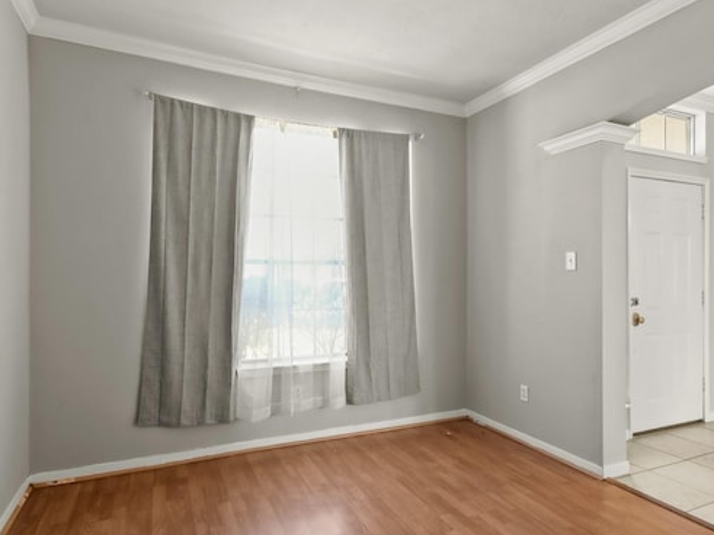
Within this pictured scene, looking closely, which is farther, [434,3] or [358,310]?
[358,310]

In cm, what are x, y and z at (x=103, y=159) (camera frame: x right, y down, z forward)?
(-159, -68, 291)

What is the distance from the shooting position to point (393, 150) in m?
3.78

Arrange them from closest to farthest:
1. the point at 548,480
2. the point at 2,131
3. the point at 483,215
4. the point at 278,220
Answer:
1. the point at 2,131
2. the point at 548,480
3. the point at 278,220
4. the point at 483,215

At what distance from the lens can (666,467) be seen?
3.05m

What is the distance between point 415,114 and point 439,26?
1164 millimetres

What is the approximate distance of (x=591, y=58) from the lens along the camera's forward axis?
9.74ft

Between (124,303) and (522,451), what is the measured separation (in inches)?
115

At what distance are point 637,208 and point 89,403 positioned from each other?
4.16 m

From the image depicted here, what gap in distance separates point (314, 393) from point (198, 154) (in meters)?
1.91

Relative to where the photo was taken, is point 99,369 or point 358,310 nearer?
point 99,369

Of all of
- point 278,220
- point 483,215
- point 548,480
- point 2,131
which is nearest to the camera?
point 2,131

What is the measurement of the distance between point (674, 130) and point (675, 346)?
1835 mm

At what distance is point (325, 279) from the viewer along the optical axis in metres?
3.52

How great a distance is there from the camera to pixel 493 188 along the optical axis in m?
3.86

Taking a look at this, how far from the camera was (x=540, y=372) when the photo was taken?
3.38 metres

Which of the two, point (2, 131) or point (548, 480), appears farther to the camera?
point (548, 480)

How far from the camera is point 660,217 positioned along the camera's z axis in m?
3.76

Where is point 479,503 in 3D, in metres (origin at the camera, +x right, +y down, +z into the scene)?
(0.68, 1.31, 2.58)

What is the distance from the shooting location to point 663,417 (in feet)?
12.4

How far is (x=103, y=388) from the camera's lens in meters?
2.91

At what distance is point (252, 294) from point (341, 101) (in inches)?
65.6

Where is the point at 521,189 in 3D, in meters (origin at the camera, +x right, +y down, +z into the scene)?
(1.27, -0.60, 3.57)
